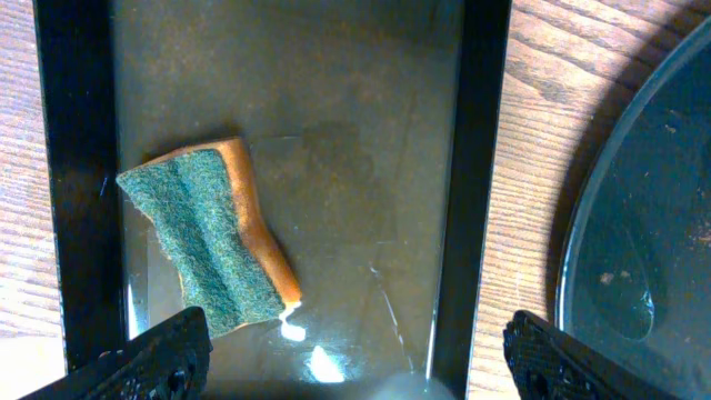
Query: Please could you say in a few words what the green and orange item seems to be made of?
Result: Sponge with a scouring layer
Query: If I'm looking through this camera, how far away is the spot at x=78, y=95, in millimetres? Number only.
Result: 155
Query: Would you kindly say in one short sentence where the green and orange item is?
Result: It is lying inside the black-edged rectangular tray.
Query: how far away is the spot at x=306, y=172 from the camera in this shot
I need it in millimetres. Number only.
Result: 193
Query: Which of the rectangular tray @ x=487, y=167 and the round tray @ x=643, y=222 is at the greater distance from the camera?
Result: round tray
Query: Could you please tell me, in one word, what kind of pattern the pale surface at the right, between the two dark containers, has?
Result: Woodgrain
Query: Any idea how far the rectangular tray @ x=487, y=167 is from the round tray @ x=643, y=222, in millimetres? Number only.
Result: 123
